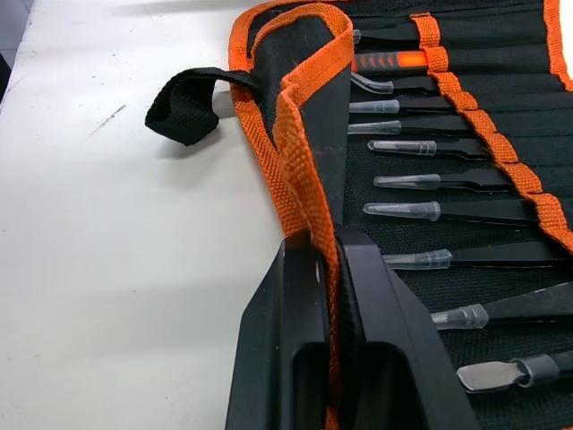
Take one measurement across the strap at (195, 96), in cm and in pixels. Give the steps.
Physical size ≈ 2.3 cm
Endpoints: (177, 74), (218, 123)
Size in the image = √((218 - 177)² + (123 - 74)²) = 64 px
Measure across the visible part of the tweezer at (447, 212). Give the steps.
Physical size ≈ 6.0 cm
Endpoints: (363, 212), (534, 212)
Size in the image = 534 - 363 = 171 px
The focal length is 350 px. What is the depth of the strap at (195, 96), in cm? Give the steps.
Depth = focal length × physical size / size in the image = 350 × 2.3 / 64 = 12.6 cm
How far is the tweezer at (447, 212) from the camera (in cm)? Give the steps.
Depth = focal length × physical size / size in the image = 350 × 6.0 / 171 = 12.3 cm
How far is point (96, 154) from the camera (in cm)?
13.1
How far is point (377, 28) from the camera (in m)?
0.17
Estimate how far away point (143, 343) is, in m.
0.10
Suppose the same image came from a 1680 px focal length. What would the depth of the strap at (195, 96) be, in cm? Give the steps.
Depth = focal length × physical size / size in the image = 1680 × 2.3 / 64 = 60.4 cm
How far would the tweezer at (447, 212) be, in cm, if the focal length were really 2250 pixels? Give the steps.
Depth = focal length × physical size / size in the image = 2250 × 6.0 / 171 = 78.9 cm
